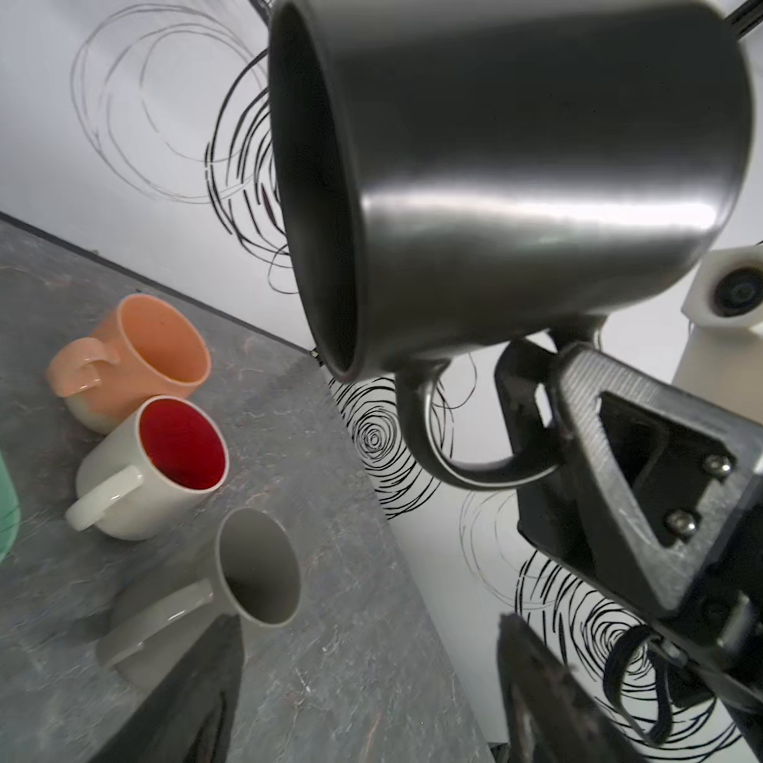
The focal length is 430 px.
Does the mug at 152,494 lie within pixel columns width / 2 to width?

No

Where, left or right, would the mug at 152,494 be in a left-right mirrored copy of the picture?

Right

